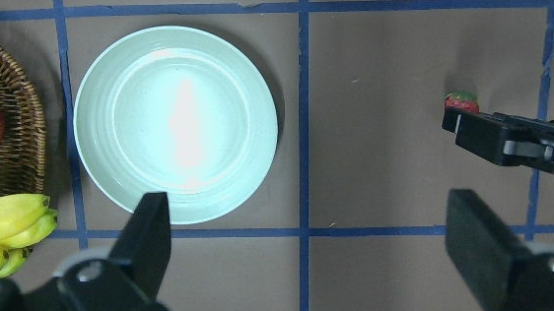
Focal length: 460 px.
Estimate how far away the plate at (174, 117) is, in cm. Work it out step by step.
Actual size ≈ 19.6 cm
Edge pixels: (76, 96), (274, 150)
Size in the image = √((274 − 76)² + (150 − 96)²) = 205 px
Depth = focal length × actual size / size in the image = 460 × 19.6 / 205 = 44.0 cm
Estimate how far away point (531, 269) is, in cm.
10.2
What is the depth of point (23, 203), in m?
0.393
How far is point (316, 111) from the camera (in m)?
0.465
